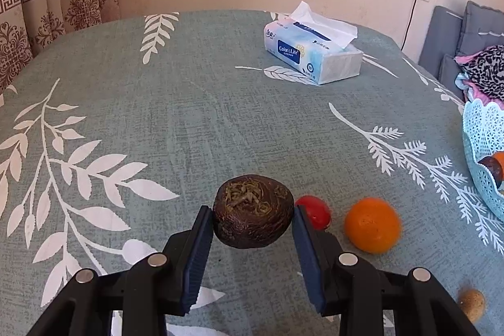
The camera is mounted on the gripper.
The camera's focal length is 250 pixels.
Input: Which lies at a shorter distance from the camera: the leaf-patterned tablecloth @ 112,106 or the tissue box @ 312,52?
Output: leaf-patterned tablecloth
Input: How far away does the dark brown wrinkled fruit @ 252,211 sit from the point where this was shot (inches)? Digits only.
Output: 4
